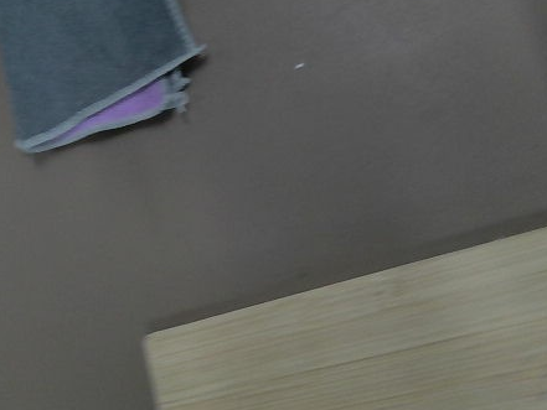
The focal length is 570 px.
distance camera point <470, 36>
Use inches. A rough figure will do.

approx. 13 in

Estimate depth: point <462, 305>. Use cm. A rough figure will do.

approx. 30 cm

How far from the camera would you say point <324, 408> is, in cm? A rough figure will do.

approx. 31 cm

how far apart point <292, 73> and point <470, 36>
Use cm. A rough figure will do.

approx. 10 cm

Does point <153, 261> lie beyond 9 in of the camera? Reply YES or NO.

YES

